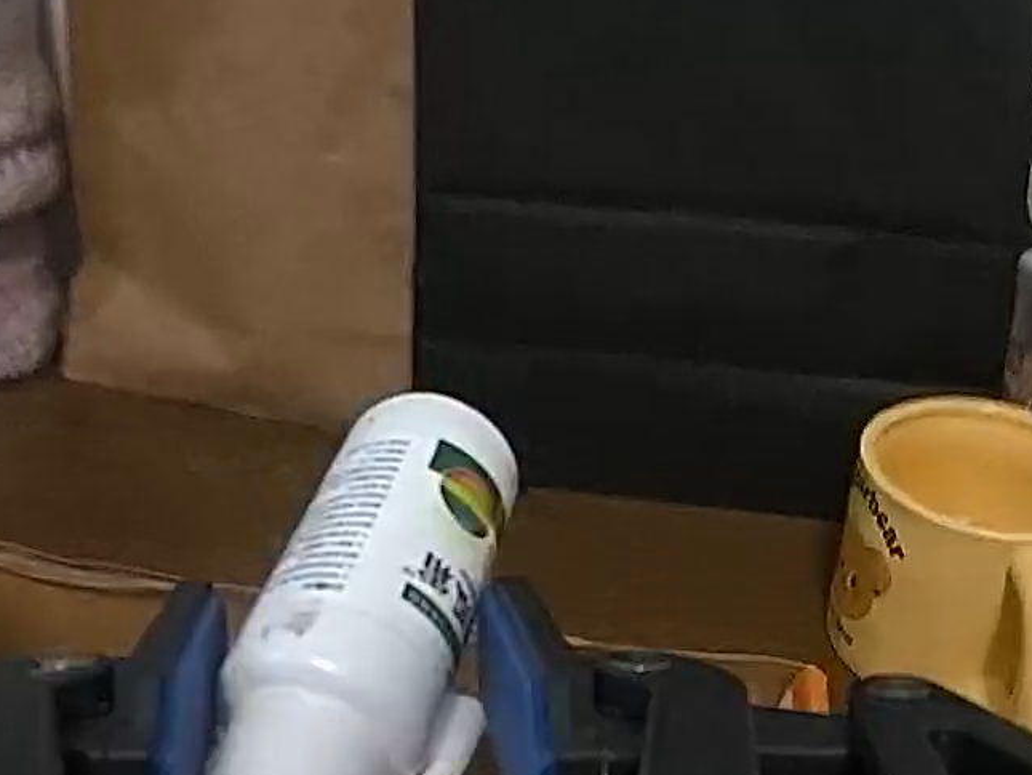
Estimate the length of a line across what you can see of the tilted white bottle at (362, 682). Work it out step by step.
Real size ~ 2.6 cm
Endpoints: (236, 634), (445, 714)
Apparent size = sqrt((445 - 236)**2 + (714 - 634)**2) = 224 px
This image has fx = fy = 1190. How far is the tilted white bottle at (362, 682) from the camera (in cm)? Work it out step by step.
Depth = focal length * real size / apparent size = 1190 * 2.6 / 224 = 13.8 cm
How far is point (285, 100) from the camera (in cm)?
55.0
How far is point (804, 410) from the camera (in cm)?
47.0
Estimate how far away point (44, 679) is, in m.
0.095
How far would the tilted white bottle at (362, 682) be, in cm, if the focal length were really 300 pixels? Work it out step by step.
Depth = focal length * real size / apparent size = 300 * 2.6 / 224 = 3.5 cm
